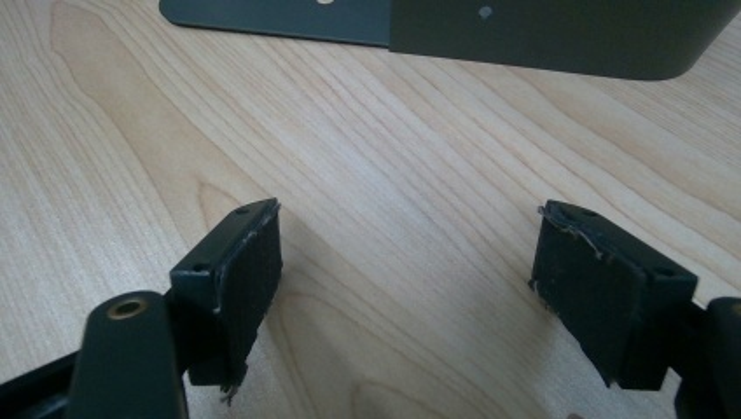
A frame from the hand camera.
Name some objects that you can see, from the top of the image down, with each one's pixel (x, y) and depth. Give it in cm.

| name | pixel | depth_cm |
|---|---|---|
| black metal bracket | [624, 39] | 13.2 |
| black metal bracket | [628, 306] | 6.8 |
| black metal bracket | [135, 353] | 5.3 |

